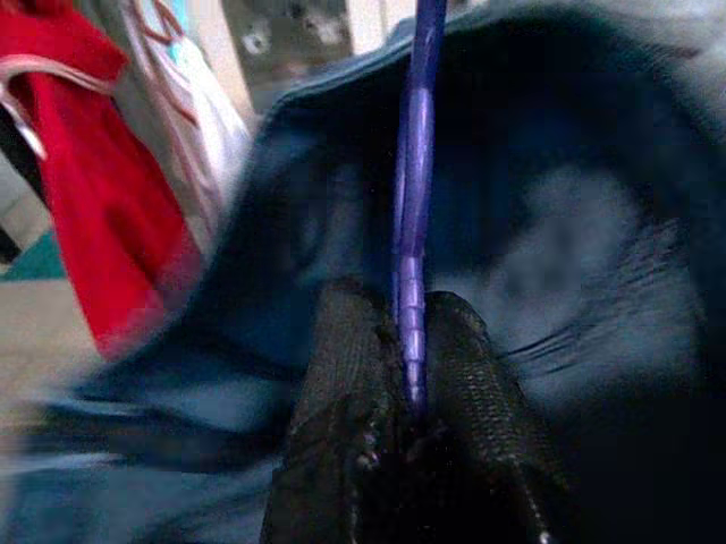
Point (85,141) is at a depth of 13.1 inches.
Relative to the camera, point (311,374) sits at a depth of 2.6 inches.
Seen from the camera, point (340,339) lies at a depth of 2.7 inches.
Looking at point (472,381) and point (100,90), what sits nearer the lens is point (472,381).
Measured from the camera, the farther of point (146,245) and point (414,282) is point (146,245).
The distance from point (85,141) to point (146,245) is 3.4 inches.
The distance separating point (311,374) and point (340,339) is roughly 0.3 inches.
